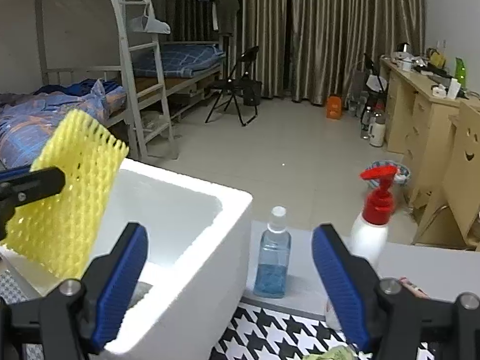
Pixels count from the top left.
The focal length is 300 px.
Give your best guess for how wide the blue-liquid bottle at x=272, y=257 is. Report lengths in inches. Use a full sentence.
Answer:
The true width of the blue-liquid bottle at x=272, y=257 is 1.4 inches.
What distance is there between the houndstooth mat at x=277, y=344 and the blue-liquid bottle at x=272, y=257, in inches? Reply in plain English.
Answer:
Straight-line distance, the houndstooth mat at x=277, y=344 to the blue-liquid bottle at x=272, y=257: 4.1 inches.
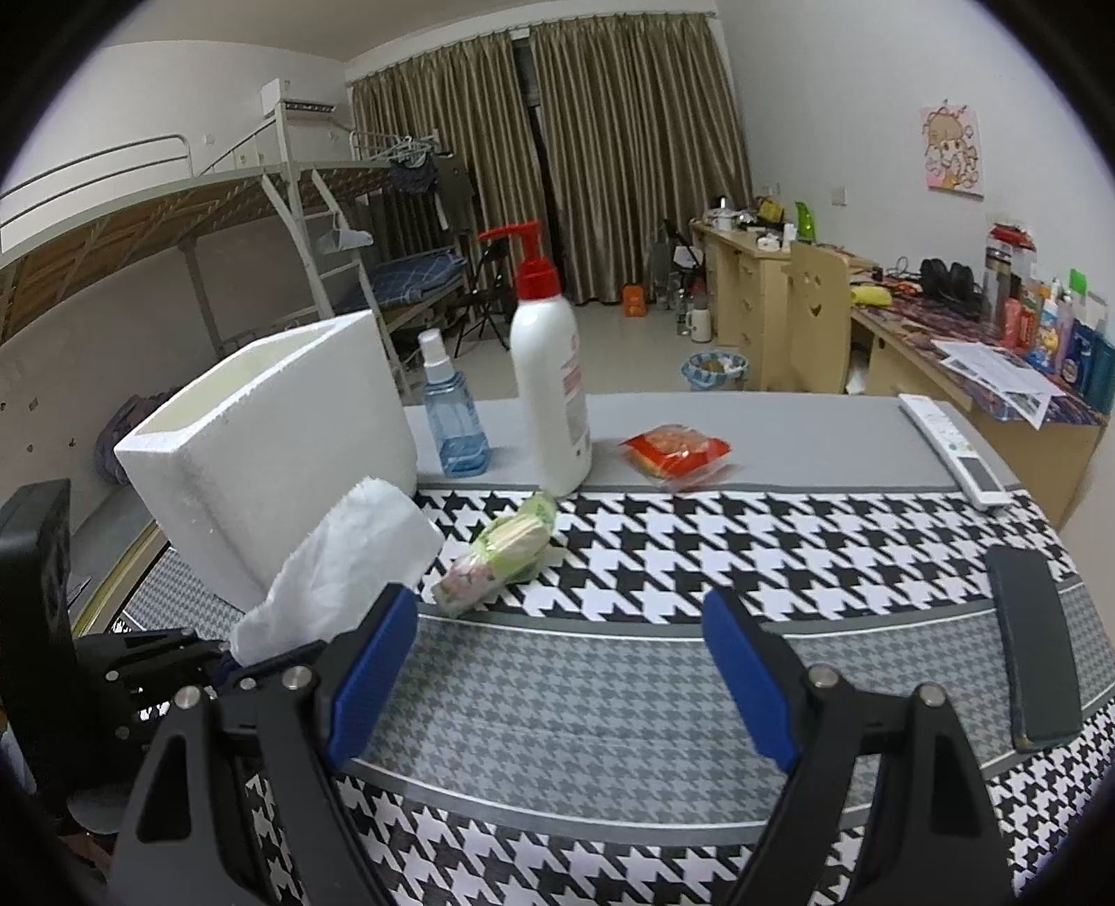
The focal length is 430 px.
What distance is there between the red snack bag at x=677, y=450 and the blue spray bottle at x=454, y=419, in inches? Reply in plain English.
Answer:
Straight-line distance, the red snack bag at x=677, y=450 to the blue spray bottle at x=454, y=419: 7.1 inches.
